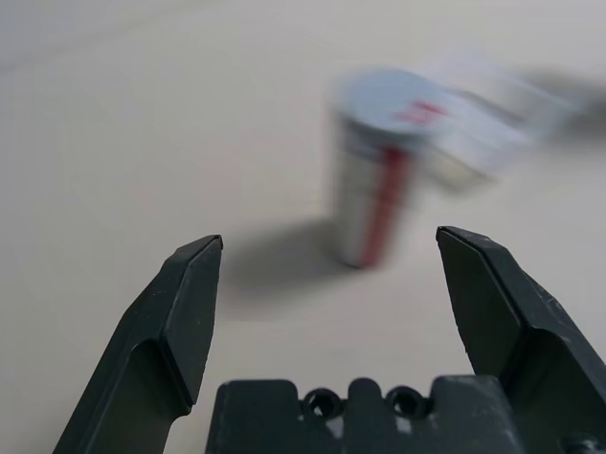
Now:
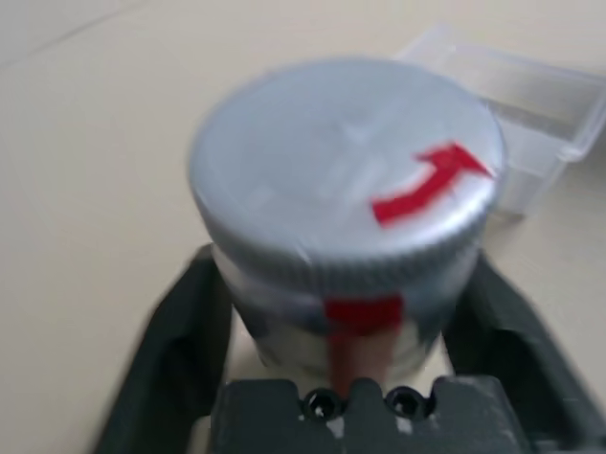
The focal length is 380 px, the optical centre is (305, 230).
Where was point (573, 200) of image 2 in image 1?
[505, 164]
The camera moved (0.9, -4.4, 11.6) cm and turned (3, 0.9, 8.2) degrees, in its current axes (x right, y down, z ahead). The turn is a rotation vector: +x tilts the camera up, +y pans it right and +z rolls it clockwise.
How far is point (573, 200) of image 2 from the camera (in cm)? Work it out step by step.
Match in image 1: (505, 164)
Lens distortion: small
Without the rotation = (505, 164) rotated by (-3, -0.9, -8.2) degrees = (486, 158)
Parallax in x = 486 − 573 = -87 px
Pixels from centre = 486 − 305 = 181 px
Depth = (focal length × move right − pixels from centre × move ahead) ÷ parallax = (380 × 0.9 − 181 × 11.6) ÷ (-87) = (342 − 2099.6) ÷ (-87) = -1757.6 ÷ (-87) = 20.2 cm
